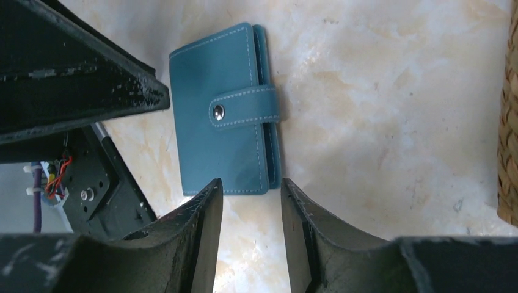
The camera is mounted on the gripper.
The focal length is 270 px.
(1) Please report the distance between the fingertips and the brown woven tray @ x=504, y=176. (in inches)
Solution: 4 in
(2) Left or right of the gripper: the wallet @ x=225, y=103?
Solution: left
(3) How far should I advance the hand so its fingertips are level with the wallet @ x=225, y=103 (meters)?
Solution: 0.04 m
